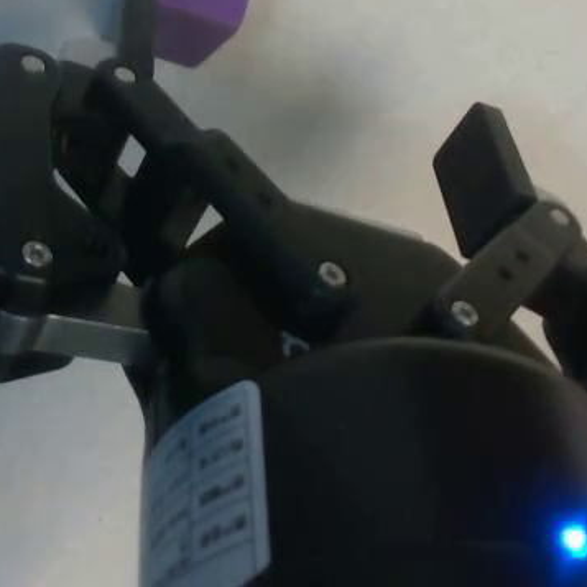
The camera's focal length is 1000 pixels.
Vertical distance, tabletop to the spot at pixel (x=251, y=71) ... 0 mm
